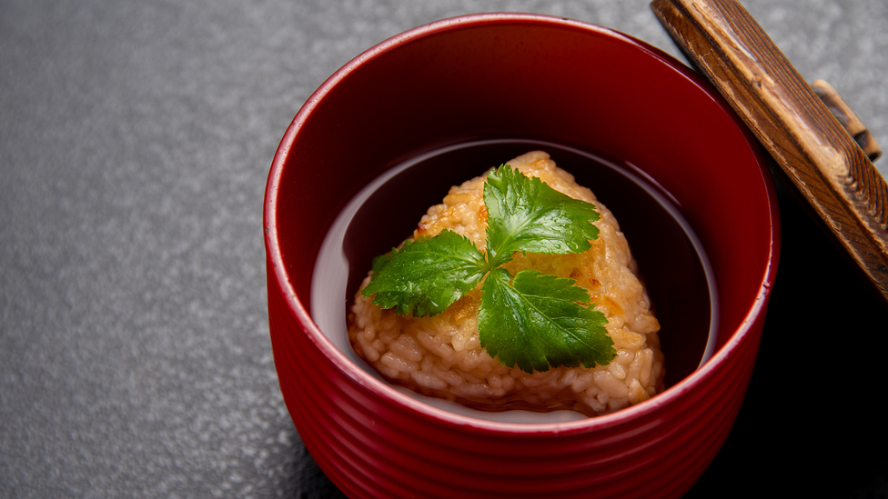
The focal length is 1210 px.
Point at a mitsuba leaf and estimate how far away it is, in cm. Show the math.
Position in the image: (507, 301)
Endpoints: (374, 259), (605, 317)
Apparent size = √((605 - 374)² + (317 - 259)²) = 238 px
Real size ≈ 5.7 cm
Depth = focal length × real size / apparent size = 1210 × 5.7 / 238 = 29.0 cm
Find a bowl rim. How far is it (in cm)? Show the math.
Position in the image: (463, 419)
Endpoints: (274, 157), (743, 335)
Apparent size = √((743 - 274)² + (335 - 157)²) = 502 px
Real size ≈ 11.0 cm
Depth = focal length × real size / apparent size = 1210 × 11.0 / 502 = 26.5 cm
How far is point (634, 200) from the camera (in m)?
0.341
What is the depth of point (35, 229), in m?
0.392
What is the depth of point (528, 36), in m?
0.314
